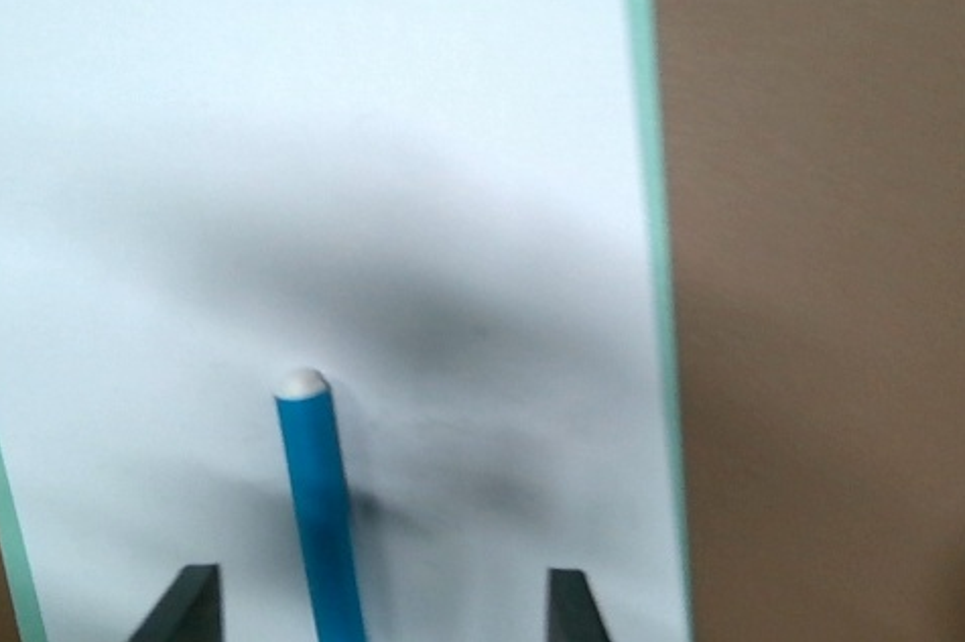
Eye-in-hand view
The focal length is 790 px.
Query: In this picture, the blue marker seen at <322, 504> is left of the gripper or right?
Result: left
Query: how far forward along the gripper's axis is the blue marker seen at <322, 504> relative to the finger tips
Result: approximately 75 mm
